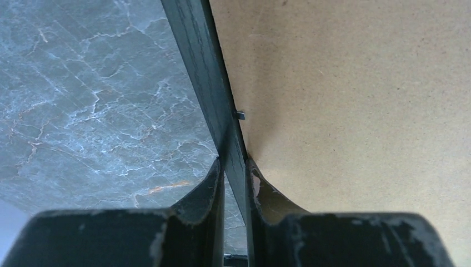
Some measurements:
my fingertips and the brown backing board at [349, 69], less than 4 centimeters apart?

no

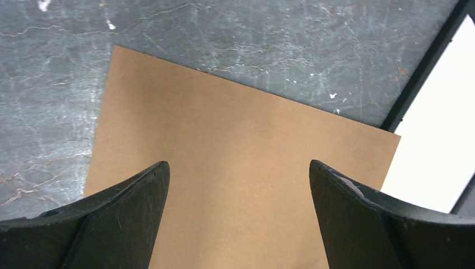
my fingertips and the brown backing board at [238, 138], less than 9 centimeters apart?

no

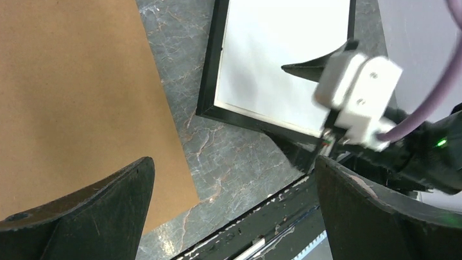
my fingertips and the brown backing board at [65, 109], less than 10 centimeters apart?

no

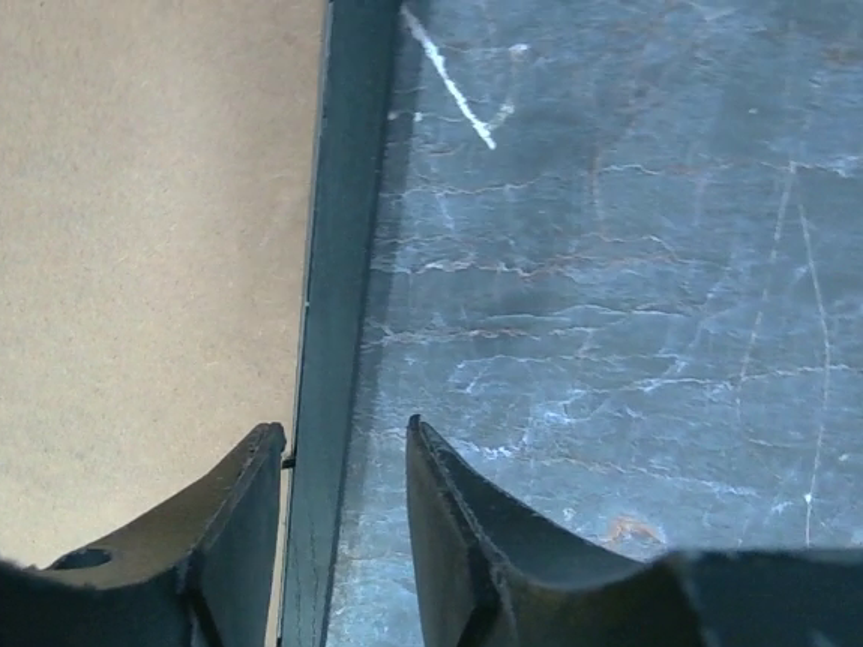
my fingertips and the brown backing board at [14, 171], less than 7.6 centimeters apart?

no

